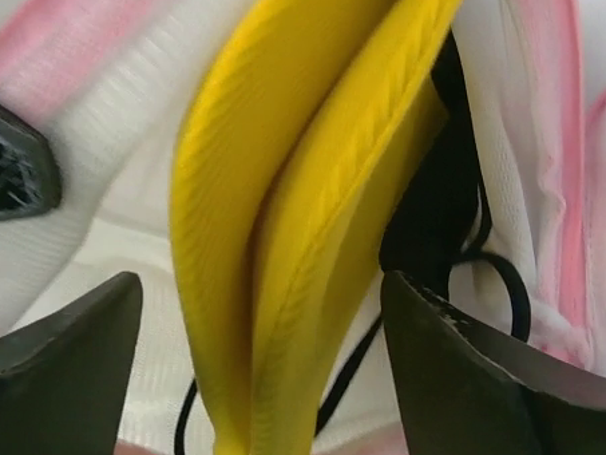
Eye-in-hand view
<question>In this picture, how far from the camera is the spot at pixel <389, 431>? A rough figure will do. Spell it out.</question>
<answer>Seventeen centimetres</answer>
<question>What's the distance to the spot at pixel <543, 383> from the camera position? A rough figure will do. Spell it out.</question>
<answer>Eight centimetres</answer>
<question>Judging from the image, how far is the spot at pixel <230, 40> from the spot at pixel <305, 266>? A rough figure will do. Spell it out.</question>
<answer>Four centimetres</answer>
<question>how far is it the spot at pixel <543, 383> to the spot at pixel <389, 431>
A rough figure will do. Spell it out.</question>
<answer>Ten centimetres</answer>
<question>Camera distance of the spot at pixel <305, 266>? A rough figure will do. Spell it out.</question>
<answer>Ten centimetres</answer>
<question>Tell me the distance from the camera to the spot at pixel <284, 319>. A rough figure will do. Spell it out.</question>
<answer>Ten centimetres</answer>
